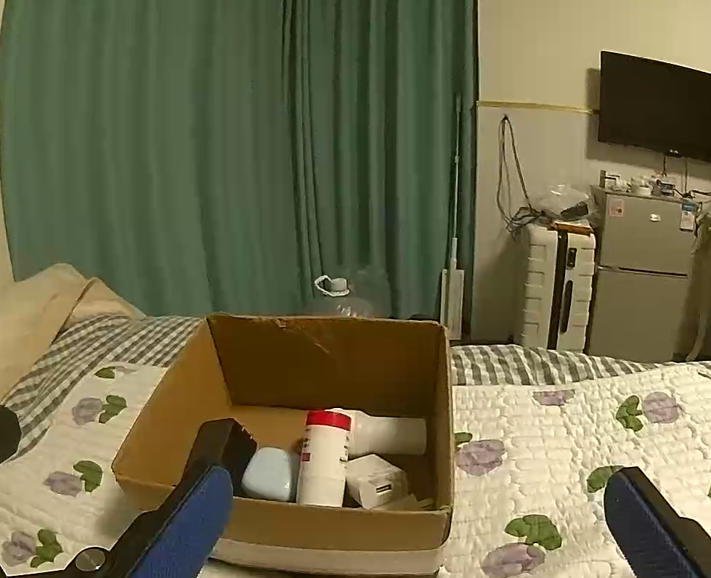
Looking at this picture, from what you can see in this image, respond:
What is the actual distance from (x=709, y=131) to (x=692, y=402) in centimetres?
183.7

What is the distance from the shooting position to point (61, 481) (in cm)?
33.8

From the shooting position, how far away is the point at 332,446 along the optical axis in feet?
1.046

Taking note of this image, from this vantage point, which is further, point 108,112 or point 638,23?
point 638,23

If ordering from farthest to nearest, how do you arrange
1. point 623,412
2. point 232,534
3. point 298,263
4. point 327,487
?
point 298,263, point 623,412, point 327,487, point 232,534

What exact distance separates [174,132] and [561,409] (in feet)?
4.763

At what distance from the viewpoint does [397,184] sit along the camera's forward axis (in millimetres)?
2125

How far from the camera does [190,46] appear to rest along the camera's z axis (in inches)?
54.26

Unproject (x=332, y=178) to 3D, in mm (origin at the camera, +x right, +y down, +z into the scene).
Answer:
(-127, -565, 2248)

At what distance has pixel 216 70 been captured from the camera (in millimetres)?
1547

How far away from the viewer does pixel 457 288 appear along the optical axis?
2.176 meters

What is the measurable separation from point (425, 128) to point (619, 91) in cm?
92.4

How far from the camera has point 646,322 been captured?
151.8 cm

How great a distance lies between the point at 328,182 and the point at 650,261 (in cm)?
155.4

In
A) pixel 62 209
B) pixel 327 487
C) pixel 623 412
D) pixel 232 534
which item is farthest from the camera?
pixel 62 209

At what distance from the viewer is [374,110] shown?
81.84 inches

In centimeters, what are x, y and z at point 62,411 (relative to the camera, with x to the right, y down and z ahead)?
(-34.9, 12.8, 42.8)

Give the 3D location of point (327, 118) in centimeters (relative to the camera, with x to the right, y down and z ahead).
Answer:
(-16.2, -86.1, 216.2)

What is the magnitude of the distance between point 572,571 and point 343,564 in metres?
0.155

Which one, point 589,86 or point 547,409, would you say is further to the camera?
point 589,86

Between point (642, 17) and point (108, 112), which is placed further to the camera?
point (642, 17)

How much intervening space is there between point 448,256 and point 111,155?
158.2cm

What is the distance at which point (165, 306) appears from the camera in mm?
1433
